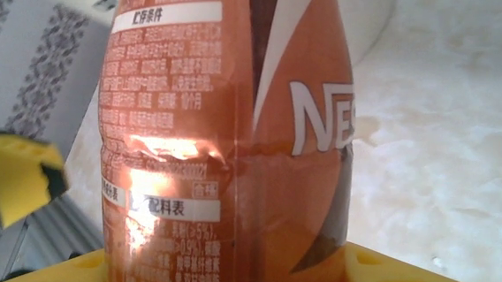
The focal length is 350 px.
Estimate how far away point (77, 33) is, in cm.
68.6
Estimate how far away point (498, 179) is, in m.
0.256
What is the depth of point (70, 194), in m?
0.639
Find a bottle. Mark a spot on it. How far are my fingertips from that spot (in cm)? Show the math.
Where the fingertips would meet: at (227, 262), depth ~ 9.3 cm
Bottle: at (227, 92), depth ~ 5.6 cm
Ahead = object depth - fingertip depth = 5.6 - 9.3 = -3.7 cm
Right of the fingertips ~ 0.0 cm
Down from the fingertips ~ -4.2 cm
Distance = sqrt(ahead**2 + right**2 + down**2) = sqrt((-3.7)**2 + 0.0**2 + (-4.2)**2) = 5.6 cm
